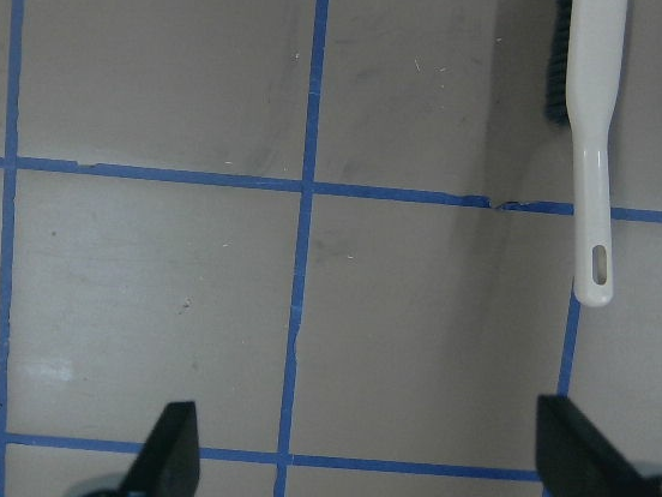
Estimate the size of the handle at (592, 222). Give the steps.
Actual size ≈ 12.2 cm
Opposite edges: (592, 135), (593, 305)
Apparent size = √((593 - 592)² + (305 - 135)²) = 170 px
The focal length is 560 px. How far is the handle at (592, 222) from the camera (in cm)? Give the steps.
Depth = focal length × actual size / apparent size = 560 × 12.2 / 170 = 40.2 cm
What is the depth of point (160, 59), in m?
0.447
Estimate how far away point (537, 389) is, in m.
0.487
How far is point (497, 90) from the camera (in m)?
0.456
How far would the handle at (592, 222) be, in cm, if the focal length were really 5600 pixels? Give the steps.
Depth = focal length × actual size / apparent size = 5600 × 12.2 / 170 = 401.9 cm
